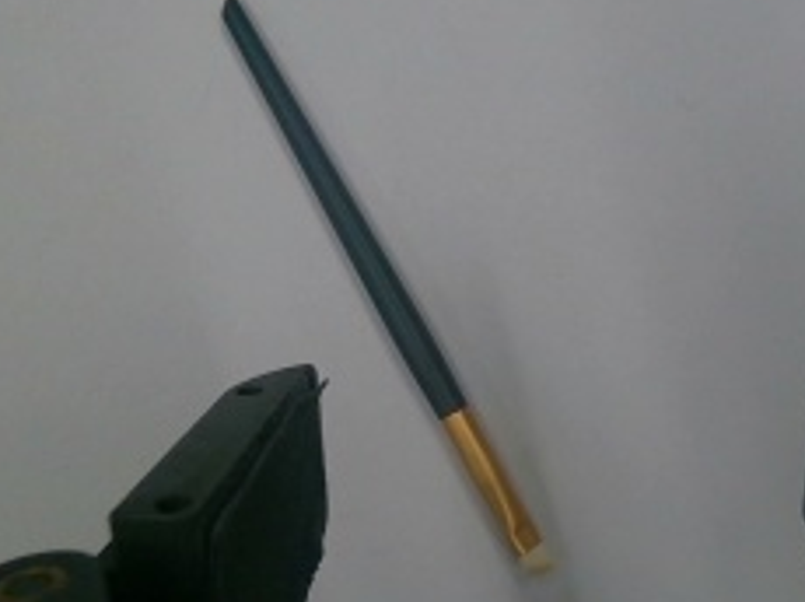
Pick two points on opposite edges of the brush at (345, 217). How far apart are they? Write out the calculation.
Actual size ≈ 15.1 cm
Edges: (226, 0), (542, 573)
Size in the image = √((542 - 226)² + (573 - 0)²) = 654 px
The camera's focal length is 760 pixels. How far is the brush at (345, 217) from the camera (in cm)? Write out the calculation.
Distance = focal length · actual size / size in the image = 760 · 15.1 / 654 = 17.5 cm
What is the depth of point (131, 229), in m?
0.174
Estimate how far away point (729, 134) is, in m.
0.181
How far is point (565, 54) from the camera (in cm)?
18.0
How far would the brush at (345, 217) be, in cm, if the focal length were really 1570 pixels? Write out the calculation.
Distance = focal length · actual size / size in the image = 1570 · 15.1 / 654 = 36.2 cm
